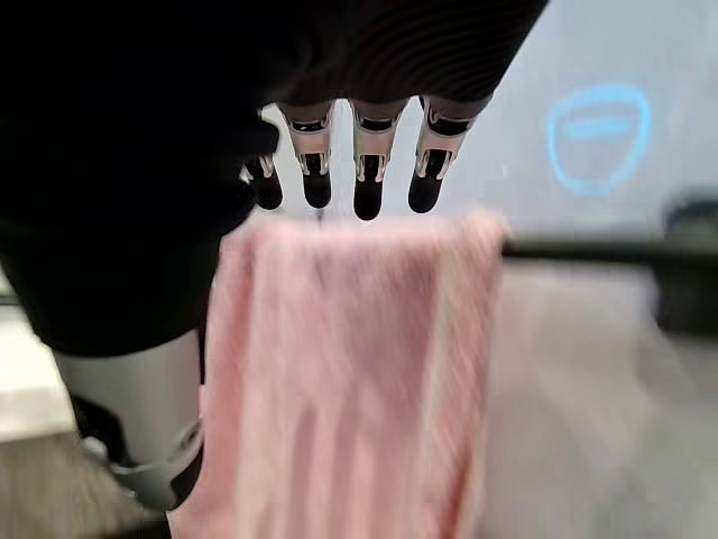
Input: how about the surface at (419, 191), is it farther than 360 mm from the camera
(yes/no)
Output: no
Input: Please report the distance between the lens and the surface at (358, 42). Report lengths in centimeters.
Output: about 7.0 cm
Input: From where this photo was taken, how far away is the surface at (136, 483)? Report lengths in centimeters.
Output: about 7.5 cm
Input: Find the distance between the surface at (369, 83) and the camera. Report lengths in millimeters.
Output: about 82 mm
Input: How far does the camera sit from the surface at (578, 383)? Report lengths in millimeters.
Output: about 174 mm
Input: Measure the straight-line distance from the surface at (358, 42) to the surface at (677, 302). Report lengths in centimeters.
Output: about 13.9 cm
